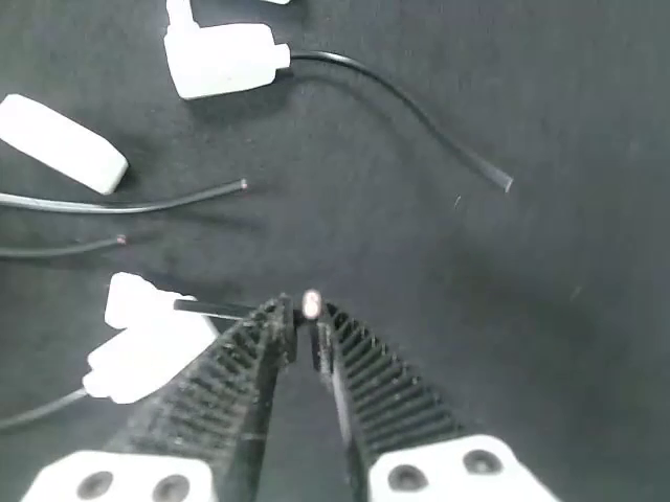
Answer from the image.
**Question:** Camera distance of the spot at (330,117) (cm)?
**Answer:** 24.6 centimeters.

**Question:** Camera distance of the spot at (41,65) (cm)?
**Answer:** 22.5 centimeters.

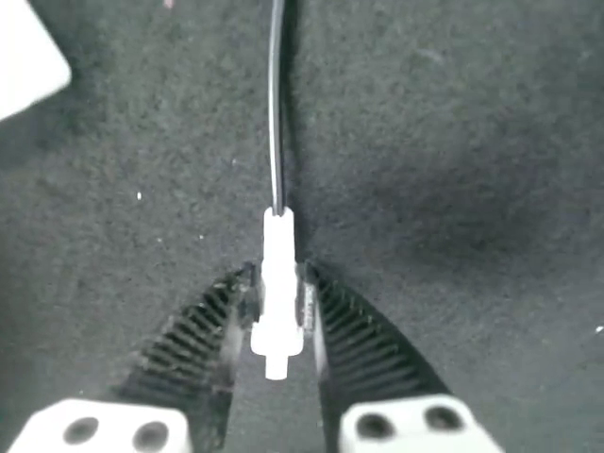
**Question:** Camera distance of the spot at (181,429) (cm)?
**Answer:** 7.3 centimeters.

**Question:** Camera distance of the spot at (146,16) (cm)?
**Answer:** 9.5 centimeters.

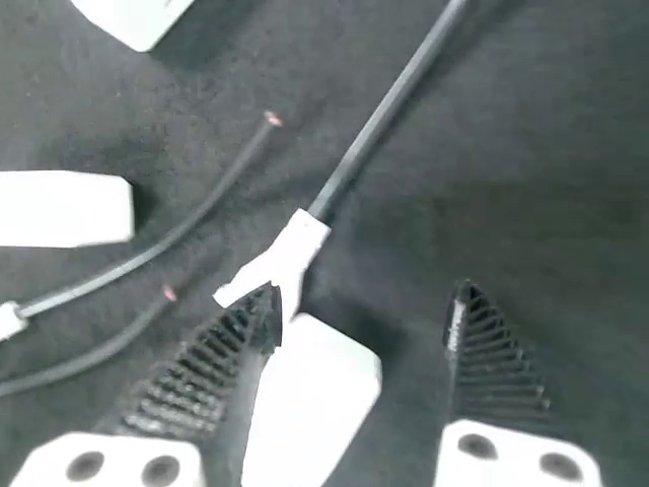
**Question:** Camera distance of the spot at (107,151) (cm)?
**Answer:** 15.6 centimeters.

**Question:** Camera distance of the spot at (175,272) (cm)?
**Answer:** 15.7 centimeters.

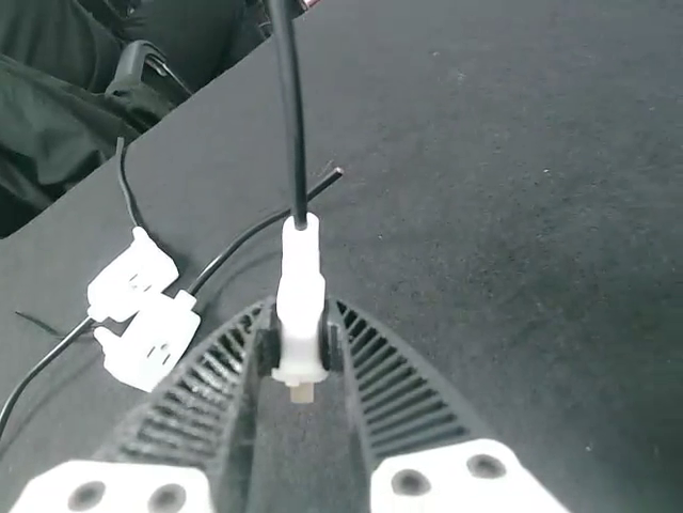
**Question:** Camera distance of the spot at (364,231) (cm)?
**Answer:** 25.1 centimeters.

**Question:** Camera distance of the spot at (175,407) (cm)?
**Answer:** 8.9 centimeters.

